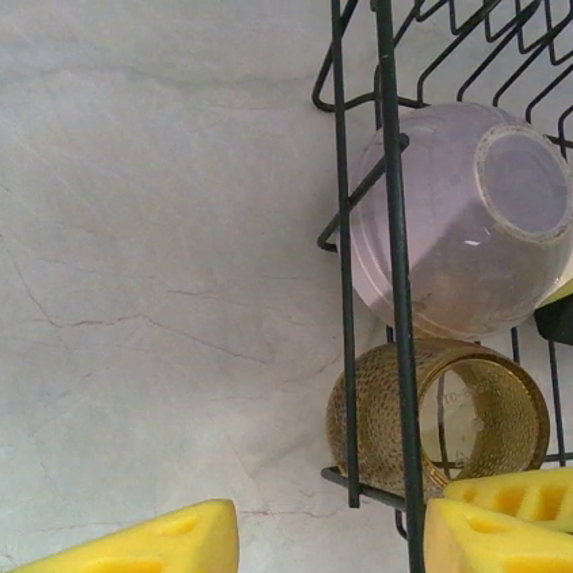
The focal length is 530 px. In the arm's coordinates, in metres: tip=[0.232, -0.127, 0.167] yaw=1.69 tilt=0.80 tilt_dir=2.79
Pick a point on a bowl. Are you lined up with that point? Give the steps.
Bowl: at (463, 224)
Going straight down, the gripper lands at: (180, 489)
Error right in the picture ~ 0.083 m
Error up in the picture ~ 0.098 m
Picture right, in the arm's axes = (cos(yaw), sin(yaw)) = (cos(1.69), sin(1.69)) = (-0.119, 0.993)
Picture up, in the arm's axes = (-sin(yaw), cos(yaw)) = (-0.993, -0.119)
Move = error right * picture right + error up * picture up = 0.083 * (-0.119, 0.993) + 0.098 * (-0.993, -0.119) = (-0.107, 0.071) m
Target = tip + move = (0.232, -0.127) + (-0.107, 0.071) = (0.125, -0.056) m
Distance to move = sqrt((-0.107)**2 + 0.071**2) = 0.128 m
Lined up (within 0.02 m)? 0.128 >= 0.02, so no
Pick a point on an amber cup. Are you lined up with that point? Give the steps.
Amber cup: at (443, 420)
Going straight down, the gripper lands at: (180, 489)
Error right in the picture ~ 0.116 m
Error up in the picture ~ 0.029 m
Picture right, in the arm's axes = (cos(yaw), sin(yaw)) = (cos(1.69), sin(1.69)) = (-0.119, 0.993)
Picture up, in the arm's axes = (-sin(yaw), cos(yaw)) = (-0.993, -0.119)
Move = error right * picture right + error up * picture up = 0.116 * (-0.119, 0.993) + 0.029 * (-0.993, -0.119) = (-0.043, 0.112) m
Target = tip + move = (0.232, -0.127) + (-0.043, 0.112) = (0.189, -0.015) m
Distance to move = sqrt((-0.043)**2 + 0.112**2) = 0.120 m
Lined up (within 0.02 m)? 0.120 >= 0.02, so no
